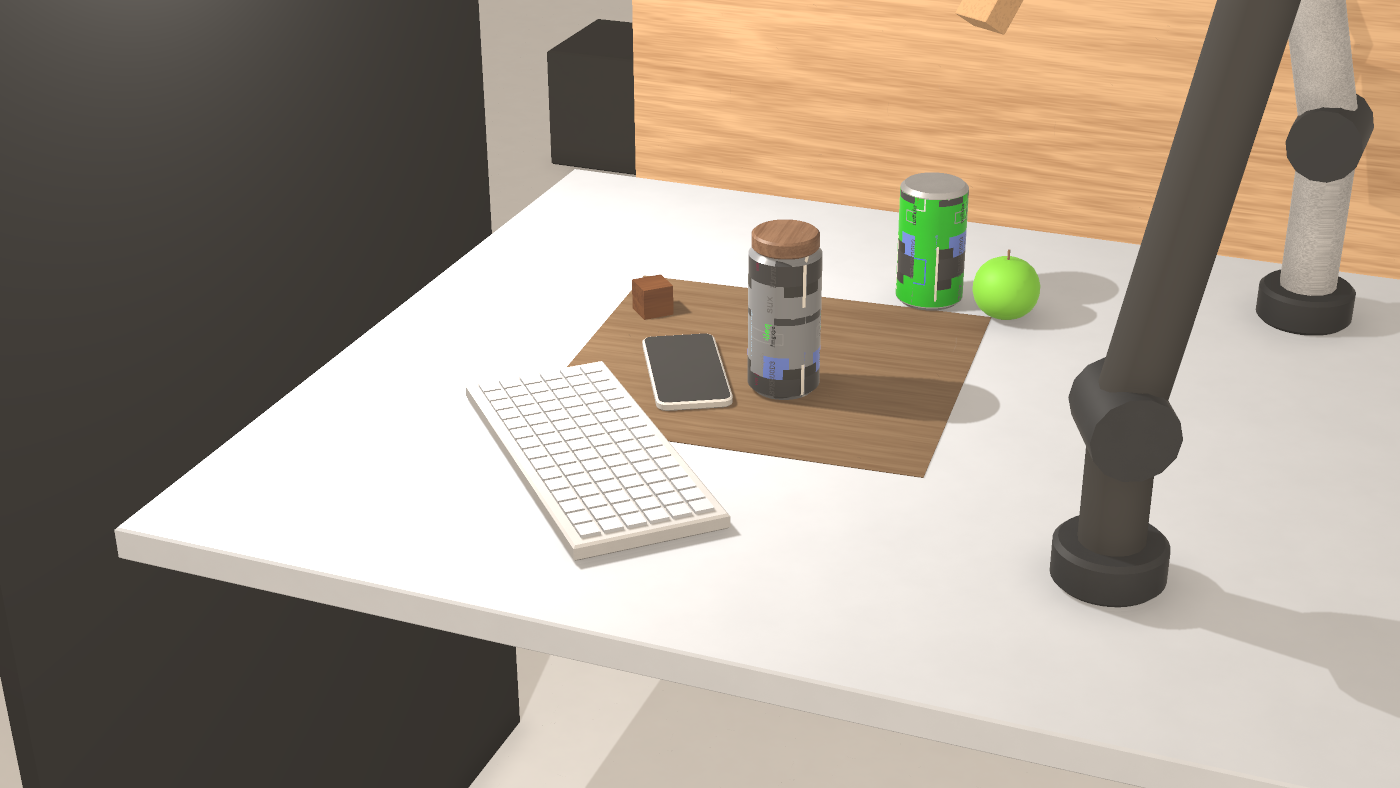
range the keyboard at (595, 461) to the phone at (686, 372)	20 centimeters.
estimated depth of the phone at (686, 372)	176 centimeters.
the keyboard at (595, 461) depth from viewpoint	160 centimeters.
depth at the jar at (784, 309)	169 centimeters.
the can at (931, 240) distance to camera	187 centimeters.
